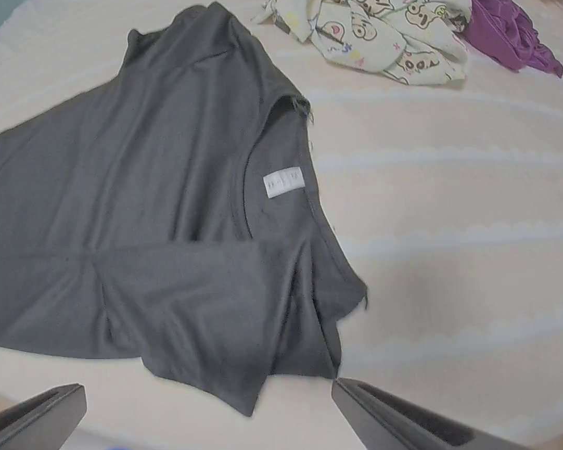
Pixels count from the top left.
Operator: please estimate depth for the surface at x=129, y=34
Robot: about 30.5cm
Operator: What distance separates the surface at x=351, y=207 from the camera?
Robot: about 22.3cm
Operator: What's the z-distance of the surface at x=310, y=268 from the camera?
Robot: about 19.6cm
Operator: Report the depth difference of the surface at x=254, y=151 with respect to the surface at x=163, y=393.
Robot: about 8.1cm
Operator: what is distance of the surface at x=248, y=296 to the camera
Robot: about 18.7cm
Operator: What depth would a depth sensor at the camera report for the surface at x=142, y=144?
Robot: about 24.5cm
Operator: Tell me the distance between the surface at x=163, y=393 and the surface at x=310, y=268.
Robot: about 14.1cm
